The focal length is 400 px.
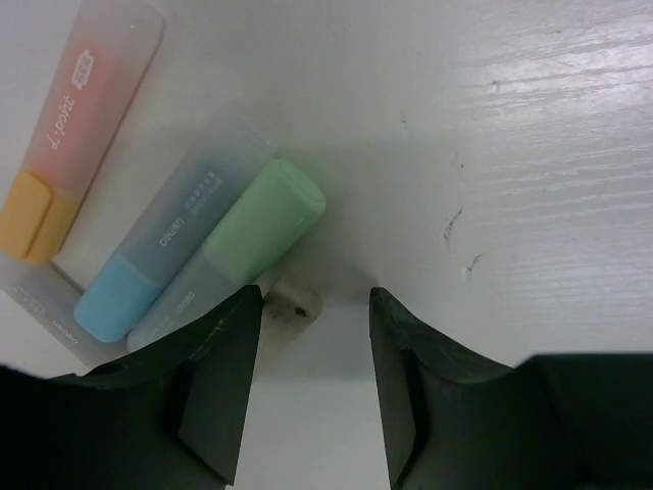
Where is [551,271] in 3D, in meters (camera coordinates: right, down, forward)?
(0.074, 0.007, 0.131)

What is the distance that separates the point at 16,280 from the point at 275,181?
142 millimetres

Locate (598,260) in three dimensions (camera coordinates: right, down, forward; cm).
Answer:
(8.6, 0.3, 12.6)

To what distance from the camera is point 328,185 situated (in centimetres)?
13.6

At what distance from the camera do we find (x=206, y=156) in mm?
133

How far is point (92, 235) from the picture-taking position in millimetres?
166

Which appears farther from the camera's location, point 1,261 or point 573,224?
point 1,261

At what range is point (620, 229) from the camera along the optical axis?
0.397ft

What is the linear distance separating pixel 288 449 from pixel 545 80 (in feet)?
0.618

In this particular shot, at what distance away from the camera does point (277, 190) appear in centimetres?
12.7

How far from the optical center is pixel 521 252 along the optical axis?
131 millimetres

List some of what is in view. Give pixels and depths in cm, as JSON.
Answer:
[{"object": "worktop", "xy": [531, 153], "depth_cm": 11.8}]

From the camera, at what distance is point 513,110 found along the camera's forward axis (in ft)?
0.376

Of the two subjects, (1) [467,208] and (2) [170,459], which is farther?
(1) [467,208]

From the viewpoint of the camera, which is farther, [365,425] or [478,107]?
[365,425]

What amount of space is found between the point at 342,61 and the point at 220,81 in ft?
0.133

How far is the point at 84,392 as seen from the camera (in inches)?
1.75

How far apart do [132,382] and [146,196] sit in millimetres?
108
